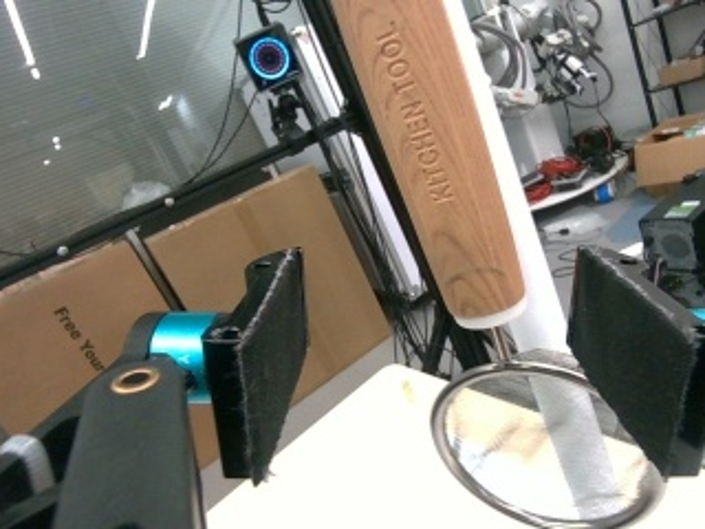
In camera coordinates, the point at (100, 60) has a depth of 246 cm.
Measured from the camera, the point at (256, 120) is 270 cm away.
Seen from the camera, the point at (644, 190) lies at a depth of 237 cm.
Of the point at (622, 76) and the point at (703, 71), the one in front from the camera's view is the point at (703, 71).
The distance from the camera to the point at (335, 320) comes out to 220 cm.
